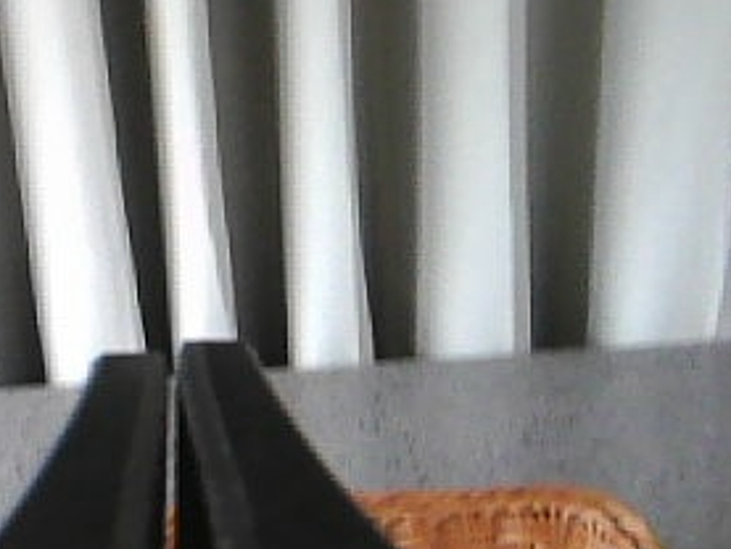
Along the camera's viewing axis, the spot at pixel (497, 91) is 718 mm out.
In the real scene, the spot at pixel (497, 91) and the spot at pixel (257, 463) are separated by 641 mm, point to point.
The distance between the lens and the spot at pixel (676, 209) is 780 mm.
